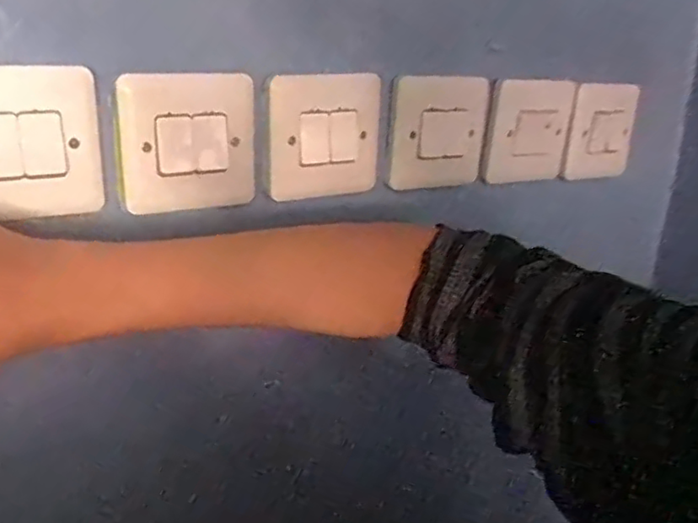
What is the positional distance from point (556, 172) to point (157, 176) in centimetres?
33.3

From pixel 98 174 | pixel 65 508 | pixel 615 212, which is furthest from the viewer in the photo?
pixel 615 212

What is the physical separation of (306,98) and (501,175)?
187 mm

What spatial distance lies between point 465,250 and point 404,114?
0.11m

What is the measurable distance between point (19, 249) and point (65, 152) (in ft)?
0.20

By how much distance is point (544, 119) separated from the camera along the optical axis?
1.681 ft

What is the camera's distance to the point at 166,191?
15.06 inches

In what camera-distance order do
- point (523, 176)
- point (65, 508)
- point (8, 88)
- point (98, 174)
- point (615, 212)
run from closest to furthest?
1. point (8, 88)
2. point (98, 174)
3. point (65, 508)
4. point (523, 176)
5. point (615, 212)

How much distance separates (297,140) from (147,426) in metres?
0.21

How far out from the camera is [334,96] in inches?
16.21

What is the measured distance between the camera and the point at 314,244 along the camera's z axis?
39.6 cm

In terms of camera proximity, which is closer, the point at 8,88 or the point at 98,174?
the point at 8,88

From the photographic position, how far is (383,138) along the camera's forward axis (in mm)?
448

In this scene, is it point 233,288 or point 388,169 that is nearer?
point 233,288

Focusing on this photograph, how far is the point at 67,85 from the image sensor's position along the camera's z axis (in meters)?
0.34

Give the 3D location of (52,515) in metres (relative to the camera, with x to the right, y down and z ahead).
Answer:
(-0.194, 0.166, 0.426)

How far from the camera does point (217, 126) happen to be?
15.09 inches

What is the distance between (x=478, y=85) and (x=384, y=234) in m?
0.14

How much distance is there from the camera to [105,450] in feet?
1.42

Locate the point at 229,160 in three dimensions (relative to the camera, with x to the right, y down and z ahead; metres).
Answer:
(-0.072, -0.061, 0.392)

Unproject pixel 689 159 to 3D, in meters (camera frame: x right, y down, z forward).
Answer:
(0.355, -0.107, 0.679)

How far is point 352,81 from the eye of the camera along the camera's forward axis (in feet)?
1.36
